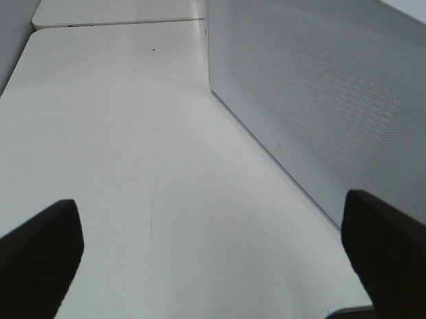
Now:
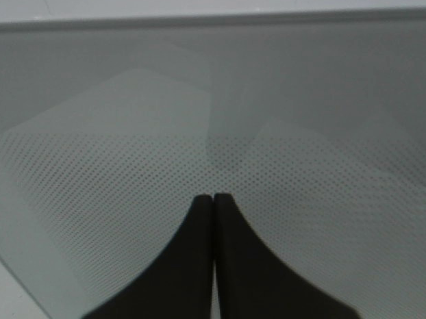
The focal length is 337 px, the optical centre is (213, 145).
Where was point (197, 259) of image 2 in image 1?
on the gripper
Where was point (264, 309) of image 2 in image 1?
on the gripper
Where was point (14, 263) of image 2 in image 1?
[208, 42]
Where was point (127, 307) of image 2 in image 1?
on the gripper
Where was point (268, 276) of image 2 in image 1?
on the gripper
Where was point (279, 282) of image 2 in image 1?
on the gripper
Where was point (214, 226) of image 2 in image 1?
on the gripper
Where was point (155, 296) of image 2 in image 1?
on the gripper
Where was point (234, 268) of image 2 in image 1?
on the gripper
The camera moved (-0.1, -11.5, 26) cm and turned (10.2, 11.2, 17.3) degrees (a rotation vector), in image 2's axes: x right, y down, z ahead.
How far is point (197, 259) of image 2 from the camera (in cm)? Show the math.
Match in image 1: it moves with the camera, so can't triangulate
Estimated depth ≈ 7.9 cm
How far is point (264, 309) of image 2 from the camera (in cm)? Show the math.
Match in image 1: it moves with the camera, so can't triangulate
Estimated depth ≈ 5.8 cm
